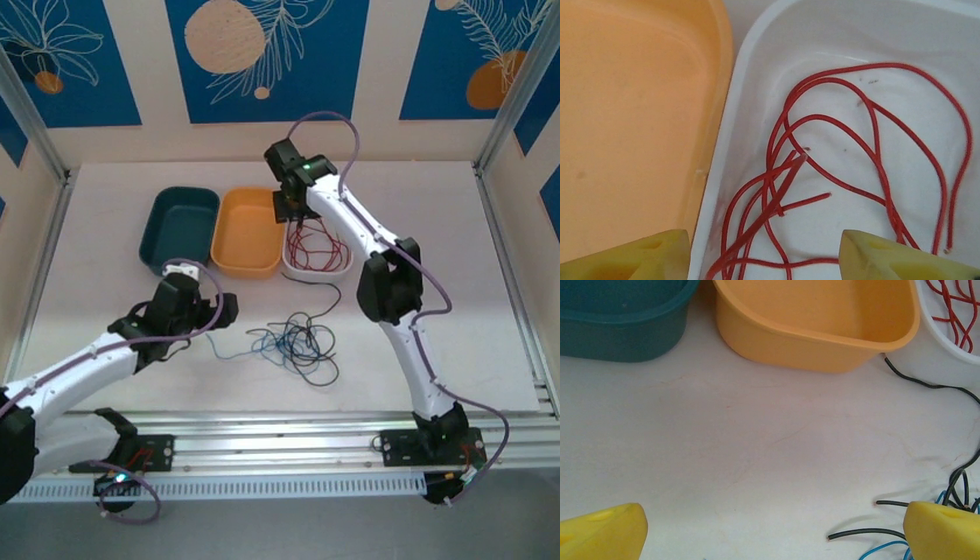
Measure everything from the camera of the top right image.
the white bin at x=741, y=95 left/right of gripper = left
gripper advance to level with the white bin at x=741, y=95 = 2.1 inches
Vertical direction from the gripper axis to the white bin at x=741, y=95 in wrist view = up
